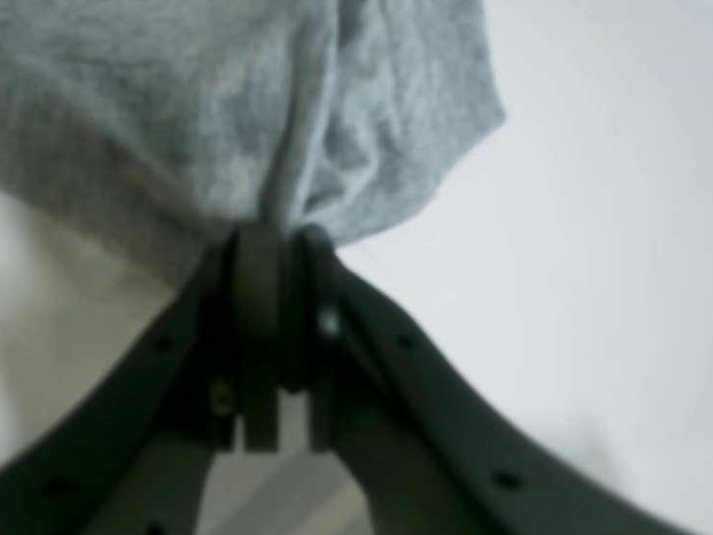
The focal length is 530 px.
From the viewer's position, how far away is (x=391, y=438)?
0.074 metres

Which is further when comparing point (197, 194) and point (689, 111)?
point (689, 111)

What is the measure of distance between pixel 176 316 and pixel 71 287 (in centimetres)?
5.8

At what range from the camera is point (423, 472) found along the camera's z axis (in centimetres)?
6.6

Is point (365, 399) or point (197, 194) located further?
point (197, 194)

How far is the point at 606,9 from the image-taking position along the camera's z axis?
0.168 metres

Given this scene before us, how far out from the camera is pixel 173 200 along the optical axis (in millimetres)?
120

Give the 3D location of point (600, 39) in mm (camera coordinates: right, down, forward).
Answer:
(68, -65, 165)

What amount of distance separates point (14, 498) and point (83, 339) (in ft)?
0.269

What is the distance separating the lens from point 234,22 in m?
0.132

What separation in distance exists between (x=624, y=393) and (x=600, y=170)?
0.060 metres

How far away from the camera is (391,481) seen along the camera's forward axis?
7.7cm

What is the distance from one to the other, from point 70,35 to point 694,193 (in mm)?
171

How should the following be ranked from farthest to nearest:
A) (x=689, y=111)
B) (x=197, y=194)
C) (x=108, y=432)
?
1. (x=689, y=111)
2. (x=197, y=194)
3. (x=108, y=432)

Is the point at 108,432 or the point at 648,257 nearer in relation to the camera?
the point at 108,432

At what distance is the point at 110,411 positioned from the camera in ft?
0.210

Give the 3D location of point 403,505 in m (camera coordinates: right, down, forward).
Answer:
(0.006, 0.033, 0.074)

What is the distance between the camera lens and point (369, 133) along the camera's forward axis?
0.131 meters

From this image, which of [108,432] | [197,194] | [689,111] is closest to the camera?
[108,432]

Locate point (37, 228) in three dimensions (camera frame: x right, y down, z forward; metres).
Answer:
(-0.078, -0.010, 0.122)

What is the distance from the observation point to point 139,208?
4.78 inches

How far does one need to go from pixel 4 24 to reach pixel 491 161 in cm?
13.1

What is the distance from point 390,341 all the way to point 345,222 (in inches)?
2.04
